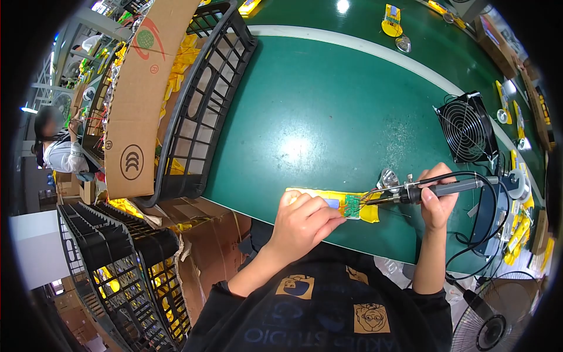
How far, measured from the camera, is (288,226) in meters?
0.246

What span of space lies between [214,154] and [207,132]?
0.050 metres

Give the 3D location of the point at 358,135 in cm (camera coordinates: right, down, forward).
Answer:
(13.1, -9.6, 29.1)

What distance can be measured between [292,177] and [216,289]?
0.936 ft

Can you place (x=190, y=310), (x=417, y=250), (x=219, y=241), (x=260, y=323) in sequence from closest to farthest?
1. (x=260, y=323)
2. (x=417, y=250)
3. (x=190, y=310)
4. (x=219, y=241)

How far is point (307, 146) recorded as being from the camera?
310mm

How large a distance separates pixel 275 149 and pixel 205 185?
15.8 centimetres

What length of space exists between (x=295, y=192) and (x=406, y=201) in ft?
0.551

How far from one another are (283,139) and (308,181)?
0.292ft

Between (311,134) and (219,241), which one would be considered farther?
(219,241)

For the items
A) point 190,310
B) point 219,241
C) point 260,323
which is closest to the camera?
point 260,323

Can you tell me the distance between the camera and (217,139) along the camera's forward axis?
329 millimetres

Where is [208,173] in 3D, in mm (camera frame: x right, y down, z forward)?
(-155, -33, 338)

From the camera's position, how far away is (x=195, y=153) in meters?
0.337

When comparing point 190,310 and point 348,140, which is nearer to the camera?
point 348,140

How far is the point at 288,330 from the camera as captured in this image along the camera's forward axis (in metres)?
0.184

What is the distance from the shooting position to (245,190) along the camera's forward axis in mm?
339

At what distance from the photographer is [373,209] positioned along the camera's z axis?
290 millimetres

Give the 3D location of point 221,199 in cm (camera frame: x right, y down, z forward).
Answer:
(-13.0, 1.9, 35.1)

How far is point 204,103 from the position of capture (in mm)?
258

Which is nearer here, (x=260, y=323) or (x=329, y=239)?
(x=260, y=323)

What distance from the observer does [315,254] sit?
0.385m

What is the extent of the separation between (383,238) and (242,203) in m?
0.281
